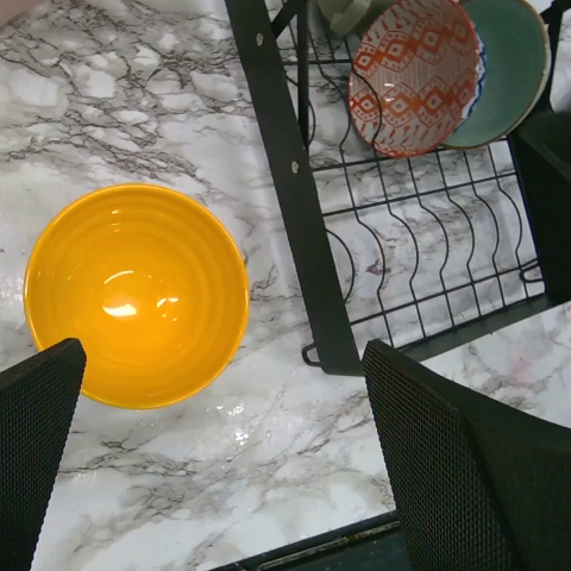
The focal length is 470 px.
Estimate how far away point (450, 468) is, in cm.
8.8
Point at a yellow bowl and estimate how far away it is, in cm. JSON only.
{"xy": [136, 294], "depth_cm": 30.2}
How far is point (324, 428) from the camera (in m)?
0.378
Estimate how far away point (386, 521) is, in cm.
39.1
